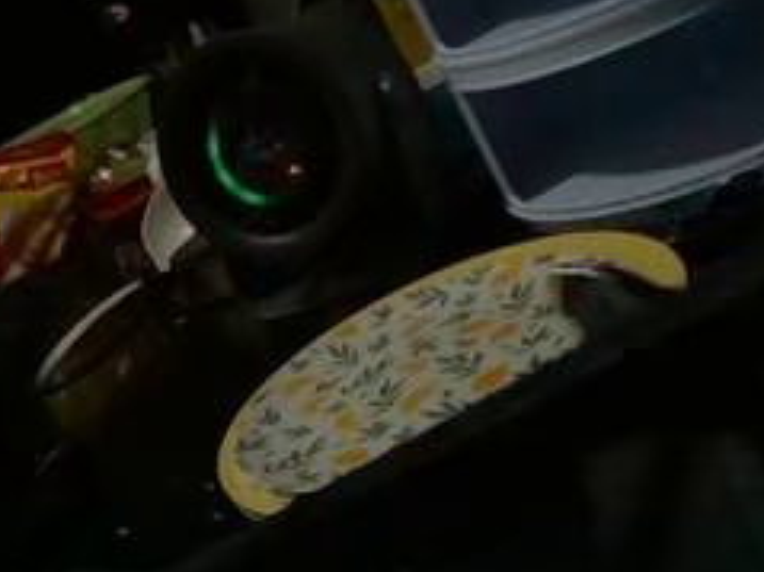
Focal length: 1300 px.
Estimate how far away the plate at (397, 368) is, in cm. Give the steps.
True span ≈ 20.6 cm
Edges: (219, 466), (640, 236)
Span in the image = √((640 - 219)² + (466 - 236)²) = 480 px
Distance = focal length · true span / span in the image = 1300 · 20.6 / 480 = 55.8 cm
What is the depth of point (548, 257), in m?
0.58
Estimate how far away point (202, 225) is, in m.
0.74
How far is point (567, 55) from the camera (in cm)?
60.1
